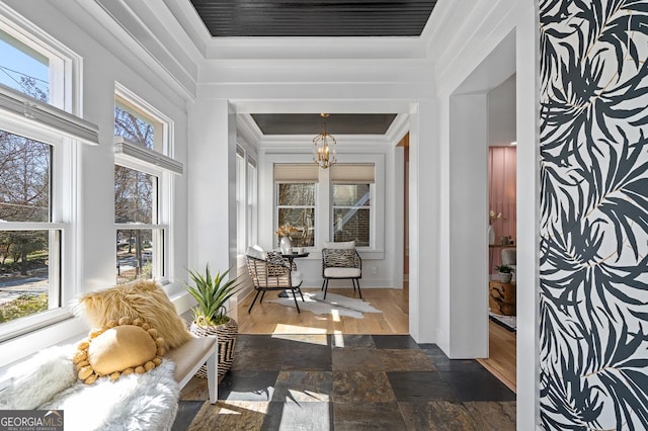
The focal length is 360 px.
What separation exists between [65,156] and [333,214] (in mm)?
4867

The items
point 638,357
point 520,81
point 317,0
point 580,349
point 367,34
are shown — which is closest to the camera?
point 638,357

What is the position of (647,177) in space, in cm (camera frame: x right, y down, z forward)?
(112, -13, 123)

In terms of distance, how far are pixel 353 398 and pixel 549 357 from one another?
1256 mm

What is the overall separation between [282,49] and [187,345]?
8.78 ft

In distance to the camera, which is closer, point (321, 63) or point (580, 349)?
point (580, 349)

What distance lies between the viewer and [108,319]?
1.89 meters

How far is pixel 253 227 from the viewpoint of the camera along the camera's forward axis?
6156 mm

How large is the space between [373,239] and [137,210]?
14.5 feet

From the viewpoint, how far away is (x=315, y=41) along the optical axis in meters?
3.26

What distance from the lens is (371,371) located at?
2.84 m

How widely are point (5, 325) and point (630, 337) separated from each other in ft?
8.37

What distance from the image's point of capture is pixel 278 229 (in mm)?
6344

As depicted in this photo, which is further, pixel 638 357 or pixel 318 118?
pixel 318 118

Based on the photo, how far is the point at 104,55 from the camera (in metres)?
2.18

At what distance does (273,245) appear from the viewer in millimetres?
6371

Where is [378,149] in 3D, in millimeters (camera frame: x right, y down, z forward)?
(963, -1180, 6332)

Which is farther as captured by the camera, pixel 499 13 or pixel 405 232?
pixel 405 232

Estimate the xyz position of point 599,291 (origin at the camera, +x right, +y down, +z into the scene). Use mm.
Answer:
(1097, 304, 1415)

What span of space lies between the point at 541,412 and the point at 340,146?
507 cm

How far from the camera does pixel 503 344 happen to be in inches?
136

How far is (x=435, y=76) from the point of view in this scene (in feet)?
11.3

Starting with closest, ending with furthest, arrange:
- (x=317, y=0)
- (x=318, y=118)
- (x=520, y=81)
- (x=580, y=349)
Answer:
(x=580, y=349)
(x=520, y=81)
(x=317, y=0)
(x=318, y=118)
